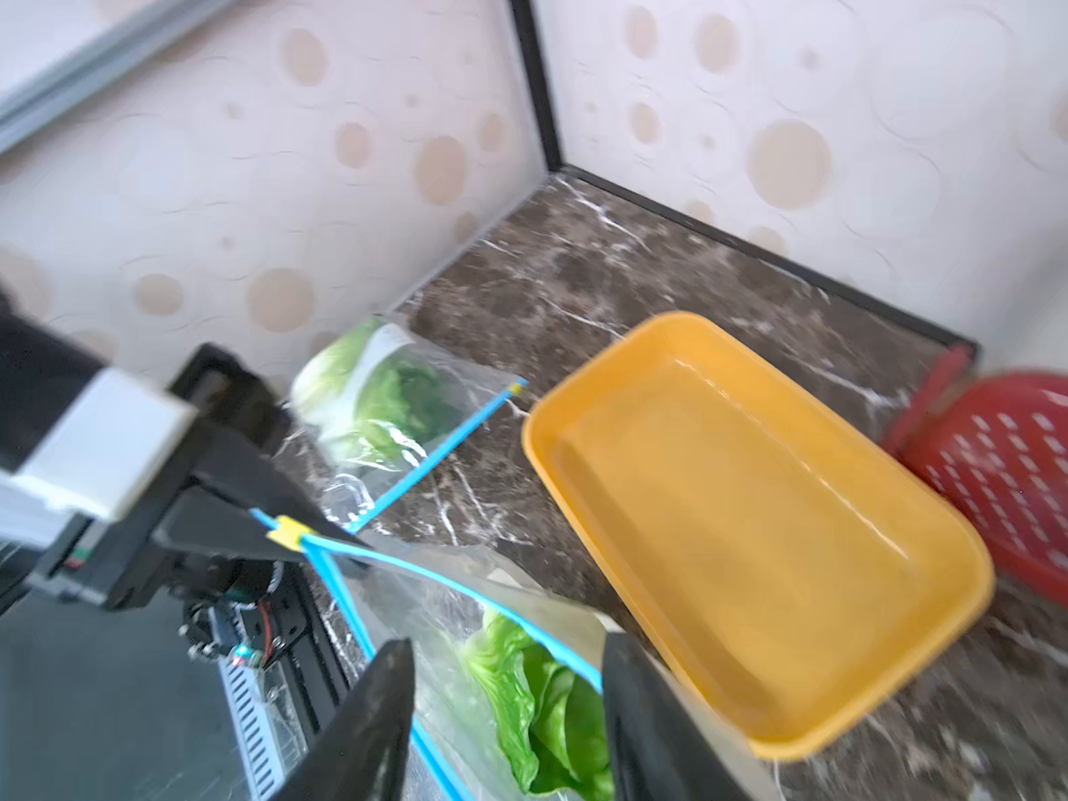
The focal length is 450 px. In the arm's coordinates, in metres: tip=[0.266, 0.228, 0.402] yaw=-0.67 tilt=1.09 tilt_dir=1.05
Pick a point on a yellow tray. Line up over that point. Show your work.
Yellow tray: at (794, 566)
Where the gripper would land: (629, 722)
Offset right in the picture ≈ 0.167 m
Offset up in the picture ≈ 0.113 m
Picture right, in the arm's axes = (cos(yaw), sin(yaw)) = (cos(-0.67), sin(-0.67)) = (0.784, -0.621)
Picture up, in the arm's axes = (-sin(yaw), cos(yaw)) = (0.621, 0.784)
Move = offset right × picture right + offset up × picture up = 0.167 × (0.784, -0.621) + 0.113 × (0.621, 0.784) = (0.201, -0.015) m
Target = tip + move = (0.266, 0.228) + (0.201, -0.015) = (0.467, 0.213) m
Length of the move = √(0.201² + (-0.015)²) = 0.202 m
Lined up to begin with (within 0.02 m)? 0.202 ≥ 0.02, so no
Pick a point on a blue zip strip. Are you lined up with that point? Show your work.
Blue zip strip: at (478, 417)
Where the gripper would land: (629, 722)
Offset right in the picture ≈ -0.125 m
Offset up in the picture ≈ 0.271 m
Picture right, in the arm's axes = (cos(yaw), sin(yaw)) = (cos(-0.67), sin(-0.67)) = (0.784, -0.621)
Picture up, in the arm's axes = (-sin(yaw), cos(yaw)) = (0.621, 0.784)
Move = offset right × picture right + offset up × picture up = -0.125 × (0.784, -0.621) + 0.271 × (0.621, 0.784) = (0.070, 0.290) m
Target = tip + move = (0.266, 0.228) + (0.070, 0.290) = (0.336, 0.518) m
Length of the move = √(0.070² + 0.290²) = 0.298 m
Lined up (within 0.02 m)? 0.298 ≥ 0.02, so no
